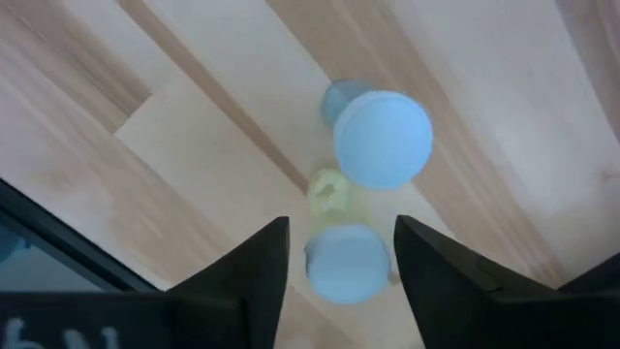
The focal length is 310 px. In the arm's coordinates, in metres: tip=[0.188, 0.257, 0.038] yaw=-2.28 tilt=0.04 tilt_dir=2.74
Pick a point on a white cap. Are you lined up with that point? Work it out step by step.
White cap: at (347, 255)
Spot straight below the gripper: (342, 229)
Error right in the image ≈ 0.000 m
Error up in the image ≈ 0.000 m
Image right, in the arm's axes = (cos(yaw), sin(yaw)) = (cos(-2.28), sin(-2.28)) = (-0.651, -0.759)
Image up, in the arm's axes = (-sin(yaw), cos(yaw)) = (0.759, -0.651)
Move = error right * image right + error up * image up = 0.000 * (-0.651, -0.759) + 0.000 * (0.759, -0.651) = (0.000, 0.000) m
New position = tip + move = (0.188, 0.257) + (0.000, 0.000) = (0.188, 0.257) m
Length of the move = sqrt(0.000^2 + 0.000^2) = 0.000 m
Lined up (within 0.02 m)? 0.000 < 0.02, so yes
